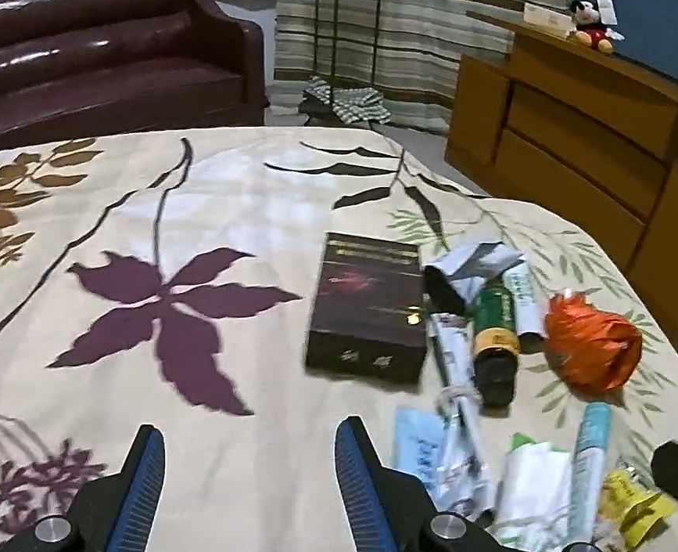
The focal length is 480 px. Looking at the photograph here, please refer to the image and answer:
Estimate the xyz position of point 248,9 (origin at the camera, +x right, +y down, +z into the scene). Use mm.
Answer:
(-399, -1367, 2154)

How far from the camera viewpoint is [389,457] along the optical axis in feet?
0.60

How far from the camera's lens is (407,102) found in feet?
7.27

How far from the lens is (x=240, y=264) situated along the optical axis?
0.27 metres

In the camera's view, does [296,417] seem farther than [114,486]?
Yes

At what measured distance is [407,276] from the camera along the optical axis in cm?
24.8

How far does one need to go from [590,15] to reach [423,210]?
1507 millimetres

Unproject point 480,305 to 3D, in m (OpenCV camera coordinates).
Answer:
(0.076, 0.014, 0.247)

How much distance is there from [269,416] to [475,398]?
0.09 meters

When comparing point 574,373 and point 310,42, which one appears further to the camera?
point 310,42

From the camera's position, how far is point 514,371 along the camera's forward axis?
8.34 inches

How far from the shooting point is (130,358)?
0.672ft

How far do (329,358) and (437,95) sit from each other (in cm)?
224.1

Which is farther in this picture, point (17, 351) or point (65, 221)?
point (65, 221)

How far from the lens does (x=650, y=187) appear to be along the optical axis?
3.753 ft

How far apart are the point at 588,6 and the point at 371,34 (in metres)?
1.00

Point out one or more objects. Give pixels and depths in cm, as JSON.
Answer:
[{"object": "teal tube", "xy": [590, 458], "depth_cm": 17.6}, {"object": "dark box", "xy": [367, 305], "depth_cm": 22.4}, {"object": "wooden cabinet", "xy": [618, 176], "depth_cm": 124.5}, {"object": "dark red sofa", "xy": [23, 51], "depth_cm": 149.7}, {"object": "orange crumpled wrapper", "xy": [594, 340], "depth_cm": 21.5}, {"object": "green bottle", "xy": [496, 333], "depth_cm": 22.7}]

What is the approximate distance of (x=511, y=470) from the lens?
0.536 feet
